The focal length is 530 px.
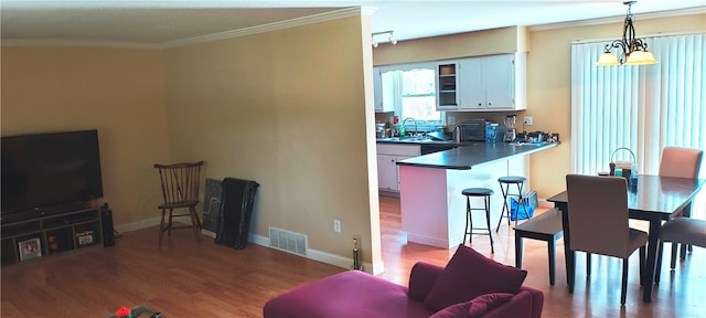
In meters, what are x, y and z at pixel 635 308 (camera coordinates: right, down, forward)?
(1.91, 1.01, 3.58)

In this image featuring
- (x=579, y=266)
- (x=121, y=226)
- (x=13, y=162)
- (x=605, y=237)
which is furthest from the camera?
(x=121, y=226)

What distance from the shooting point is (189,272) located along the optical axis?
4.81 meters

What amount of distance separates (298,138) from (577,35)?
11.3 ft

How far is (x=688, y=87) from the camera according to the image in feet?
17.6

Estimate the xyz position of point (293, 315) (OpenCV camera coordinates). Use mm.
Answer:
(-316, 835, 2830)

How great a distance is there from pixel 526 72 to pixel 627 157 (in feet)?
4.96

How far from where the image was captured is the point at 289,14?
436cm

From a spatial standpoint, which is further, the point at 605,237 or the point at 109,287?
the point at 109,287

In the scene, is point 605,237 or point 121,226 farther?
point 121,226

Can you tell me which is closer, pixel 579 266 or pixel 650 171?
pixel 579 266

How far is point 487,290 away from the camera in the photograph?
2.53 metres

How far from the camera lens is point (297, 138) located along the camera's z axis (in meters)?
4.97

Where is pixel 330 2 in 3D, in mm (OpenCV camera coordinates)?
(-166, -1145, 3883)

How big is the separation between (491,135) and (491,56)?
0.96m

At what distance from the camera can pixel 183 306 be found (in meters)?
4.03

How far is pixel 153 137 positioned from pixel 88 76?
1.03 meters

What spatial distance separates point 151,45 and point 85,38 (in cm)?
88

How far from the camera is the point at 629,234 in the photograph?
3631 millimetres

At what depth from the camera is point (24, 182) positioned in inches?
210

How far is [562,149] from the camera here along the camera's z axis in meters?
6.30

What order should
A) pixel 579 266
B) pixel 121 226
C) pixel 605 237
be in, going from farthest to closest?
pixel 121 226
pixel 579 266
pixel 605 237

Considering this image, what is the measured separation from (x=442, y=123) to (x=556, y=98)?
1.70m
